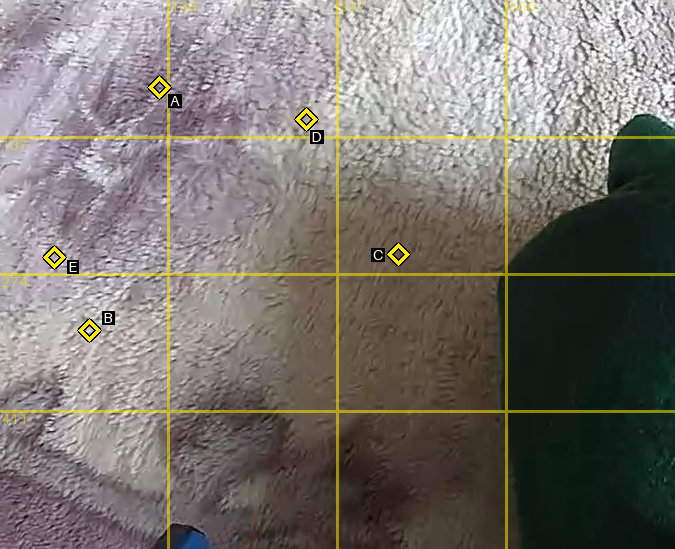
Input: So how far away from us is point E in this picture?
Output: 22.0 centimetres
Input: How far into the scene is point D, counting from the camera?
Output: 21.7 centimetres
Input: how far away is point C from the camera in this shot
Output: 19.6 centimetres
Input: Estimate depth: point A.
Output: 23.5 centimetres
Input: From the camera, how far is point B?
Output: 20.8 centimetres
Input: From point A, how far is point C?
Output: 13.1 centimetres
